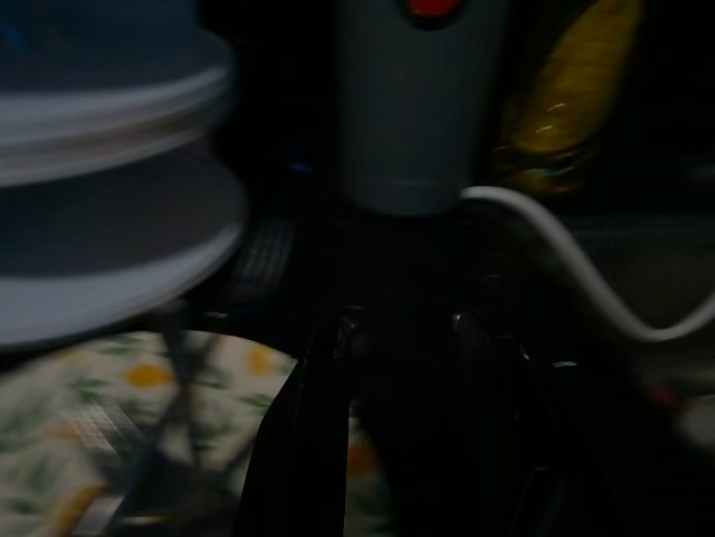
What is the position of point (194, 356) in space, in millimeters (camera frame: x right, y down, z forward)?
(-84, 47, 230)

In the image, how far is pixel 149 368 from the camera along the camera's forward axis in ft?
0.73

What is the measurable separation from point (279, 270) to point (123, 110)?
0.437ft

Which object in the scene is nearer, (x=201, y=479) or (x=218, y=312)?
(x=201, y=479)

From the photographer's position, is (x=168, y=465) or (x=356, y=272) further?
(x=356, y=272)

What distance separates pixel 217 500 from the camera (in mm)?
179

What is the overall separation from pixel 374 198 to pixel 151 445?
231 millimetres

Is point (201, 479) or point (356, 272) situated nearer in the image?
point (201, 479)

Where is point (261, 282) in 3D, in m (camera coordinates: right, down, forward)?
(-0.062, 0.011, 0.286)

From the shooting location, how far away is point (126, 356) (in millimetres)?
226

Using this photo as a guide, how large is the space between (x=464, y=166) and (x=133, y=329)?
257 millimetres

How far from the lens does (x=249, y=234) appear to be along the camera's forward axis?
32.2cm

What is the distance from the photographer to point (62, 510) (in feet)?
0.56

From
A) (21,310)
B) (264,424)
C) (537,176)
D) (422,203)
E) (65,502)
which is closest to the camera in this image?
(264,424)

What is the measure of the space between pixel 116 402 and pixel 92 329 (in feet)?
0.16

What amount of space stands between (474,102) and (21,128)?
0.853 ft

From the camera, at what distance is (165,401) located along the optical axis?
0.692 ft

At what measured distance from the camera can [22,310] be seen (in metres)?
0.23

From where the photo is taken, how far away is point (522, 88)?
0.39 metres

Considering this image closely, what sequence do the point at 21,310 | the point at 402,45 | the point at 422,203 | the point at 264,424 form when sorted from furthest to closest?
the point at 422,203 > the point at 402,45 > the point at 21,310 > the point at 264,424

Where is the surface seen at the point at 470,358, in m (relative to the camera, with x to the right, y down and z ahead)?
(0.022, 0.019, 0.090)

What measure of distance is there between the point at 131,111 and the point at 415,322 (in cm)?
18.4

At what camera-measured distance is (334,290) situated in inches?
11.38
